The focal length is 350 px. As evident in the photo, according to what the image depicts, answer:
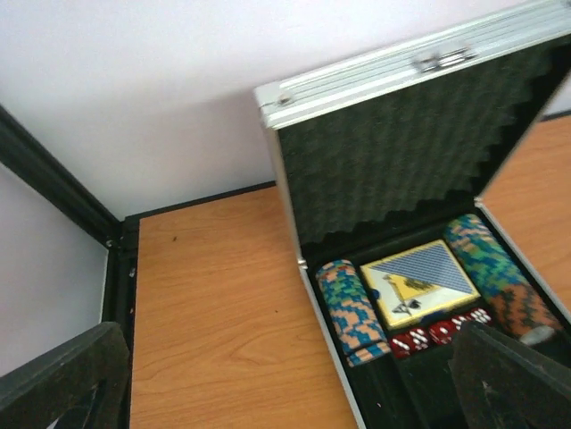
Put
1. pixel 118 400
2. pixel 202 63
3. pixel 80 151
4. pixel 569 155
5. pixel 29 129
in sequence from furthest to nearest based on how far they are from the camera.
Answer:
1. pixel 569 155
2. pixel 80 151
3. pixel 29 129
4. pixel 202 63
5. pixel 118 400

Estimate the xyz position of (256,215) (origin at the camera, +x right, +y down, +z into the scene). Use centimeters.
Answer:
(-3.3, 0.0, 43.9)

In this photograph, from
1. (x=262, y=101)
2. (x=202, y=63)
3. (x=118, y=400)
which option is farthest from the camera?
(x=202, y=63)

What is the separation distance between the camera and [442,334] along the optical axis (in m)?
0.315

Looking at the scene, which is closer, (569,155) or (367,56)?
(367,56)

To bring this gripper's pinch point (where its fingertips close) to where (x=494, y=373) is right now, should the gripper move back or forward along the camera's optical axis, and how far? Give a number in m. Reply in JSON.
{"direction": "back", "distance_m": 0.019}

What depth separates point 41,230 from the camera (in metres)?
0.378

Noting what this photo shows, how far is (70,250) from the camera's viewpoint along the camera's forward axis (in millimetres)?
419

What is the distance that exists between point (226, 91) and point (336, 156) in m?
0.165

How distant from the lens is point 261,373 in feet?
1.108

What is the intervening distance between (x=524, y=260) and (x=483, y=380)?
30.8 cm

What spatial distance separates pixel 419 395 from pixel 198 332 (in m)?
0.222

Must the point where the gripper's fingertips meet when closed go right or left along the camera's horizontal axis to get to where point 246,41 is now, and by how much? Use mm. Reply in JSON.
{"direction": "left", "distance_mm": 34}

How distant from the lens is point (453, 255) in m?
0.352

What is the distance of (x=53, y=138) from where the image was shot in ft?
1.176

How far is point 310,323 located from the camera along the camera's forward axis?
1.172ft

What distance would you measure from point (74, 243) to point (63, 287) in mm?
61

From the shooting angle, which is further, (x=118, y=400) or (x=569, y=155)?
(x=569, y=155)

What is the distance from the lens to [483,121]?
0.260 meters

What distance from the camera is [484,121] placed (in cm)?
26.2

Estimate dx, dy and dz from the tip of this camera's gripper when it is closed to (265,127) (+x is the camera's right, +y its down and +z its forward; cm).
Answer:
(-1.0, -8.2, 9.0)

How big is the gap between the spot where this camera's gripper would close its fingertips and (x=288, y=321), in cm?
27.7

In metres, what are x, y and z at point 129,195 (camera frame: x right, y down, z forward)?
(-0.198, -0.026, 0.450)

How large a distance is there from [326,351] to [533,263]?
9.21 inches

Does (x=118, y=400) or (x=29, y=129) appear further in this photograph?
(x=29, y=129)

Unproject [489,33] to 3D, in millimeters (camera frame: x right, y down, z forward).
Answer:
(114, -100, 190)

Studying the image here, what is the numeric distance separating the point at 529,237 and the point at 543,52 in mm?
232
